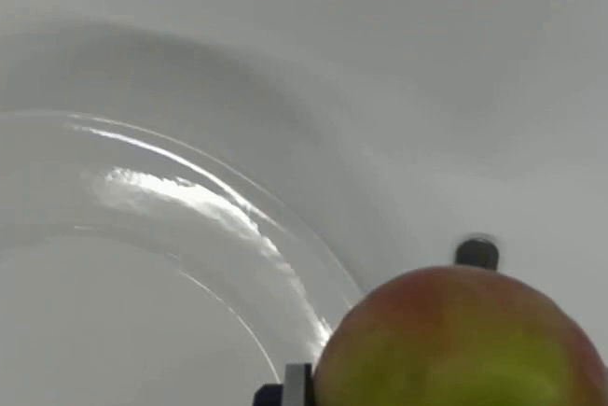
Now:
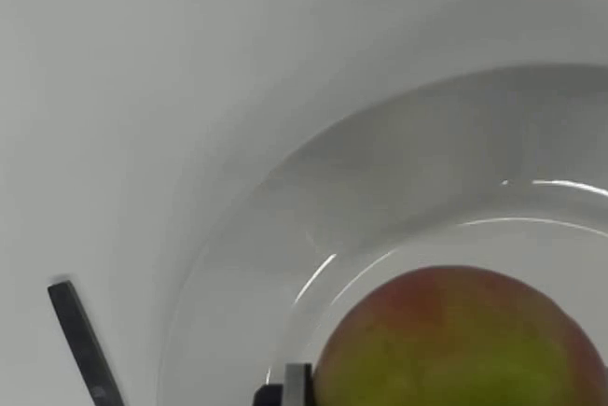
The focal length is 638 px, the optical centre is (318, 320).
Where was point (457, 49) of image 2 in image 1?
[102, 88]
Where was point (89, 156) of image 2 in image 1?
out of view
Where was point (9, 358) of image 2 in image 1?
out of view
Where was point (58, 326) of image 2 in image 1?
out of view
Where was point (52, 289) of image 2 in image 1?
out of view
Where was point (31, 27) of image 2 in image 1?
out of view
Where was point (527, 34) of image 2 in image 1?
[162, 91]
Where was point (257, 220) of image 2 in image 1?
out of view
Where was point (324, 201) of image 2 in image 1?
out of view
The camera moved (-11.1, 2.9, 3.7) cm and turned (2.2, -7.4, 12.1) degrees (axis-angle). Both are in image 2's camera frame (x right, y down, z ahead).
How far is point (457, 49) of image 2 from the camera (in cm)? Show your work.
Match in image 1: (102, 88)
Lens distortion: small
Corrected for the turn = (102, 88) rotated by (-2.2, 7.4, -12.1) degrees = (153, 163)
Disparity in x = 153 - 457 = -304 px
Pixels from centre = 153 - 318 = -165 px
Depth = (focal length · move right - pixels from centre · move ahead) / disparity = (638 · (-11.1) - (-165) · 3.7) / (-304) = (-7081.8 - (-610.5)) / (-304) = -6471.3 / (-304) = 21.3 cm
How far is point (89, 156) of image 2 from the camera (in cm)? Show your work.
Match in image 1: out of view, so can't triangulate
Depth ≈ 24.2 cm
